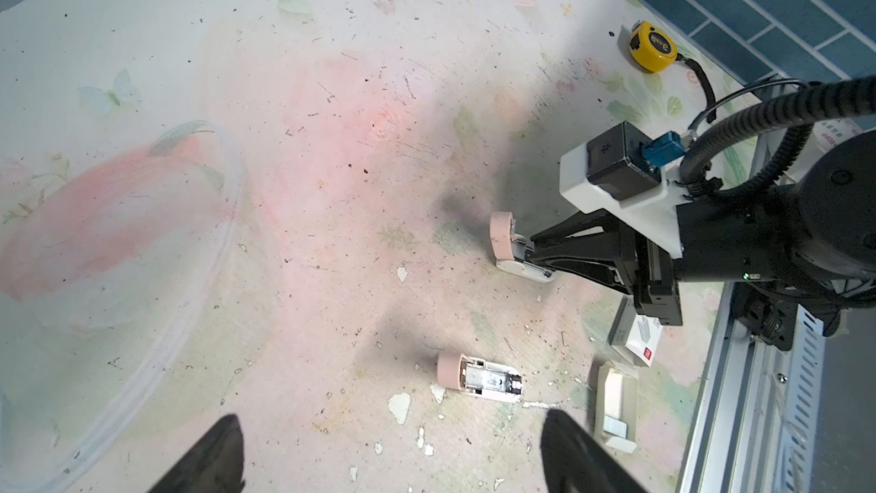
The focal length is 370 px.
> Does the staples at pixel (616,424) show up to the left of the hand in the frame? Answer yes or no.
no
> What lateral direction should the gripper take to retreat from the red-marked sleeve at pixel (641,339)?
left
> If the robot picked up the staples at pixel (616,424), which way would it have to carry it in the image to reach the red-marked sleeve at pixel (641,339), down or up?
up
